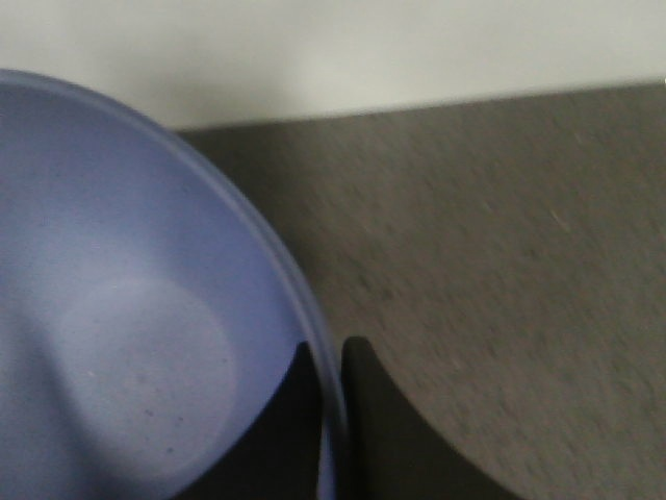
Find the distance between the point at column 511, row 51 and the camera. No need to be exact.
38 centimetres, roughly.

From this vantage point, how far off is the point at column 117, row 426? No need to be exact.
16 centimetres, roughly.

Depth of the point at column 193, row 410 from the viewer? No need to be exact.
The point at column 193, row 410 sits about 16 centimetres away.

